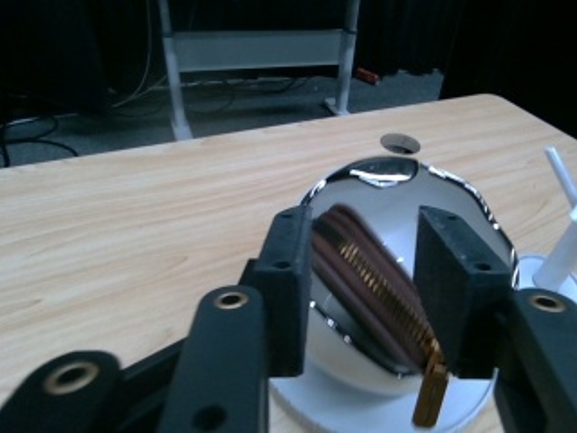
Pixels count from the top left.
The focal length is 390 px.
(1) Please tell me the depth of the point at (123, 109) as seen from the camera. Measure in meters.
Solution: About 1.909 m.
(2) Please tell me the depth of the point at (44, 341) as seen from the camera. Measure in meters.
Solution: About 0.260 m.
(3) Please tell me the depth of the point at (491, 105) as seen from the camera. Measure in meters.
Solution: About 0.568 m.
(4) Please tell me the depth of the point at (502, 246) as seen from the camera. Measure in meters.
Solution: About 0.212 m.
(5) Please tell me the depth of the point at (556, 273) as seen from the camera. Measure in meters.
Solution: About 0.274 m.
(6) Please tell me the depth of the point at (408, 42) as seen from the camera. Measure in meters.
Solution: About 2.216 m.
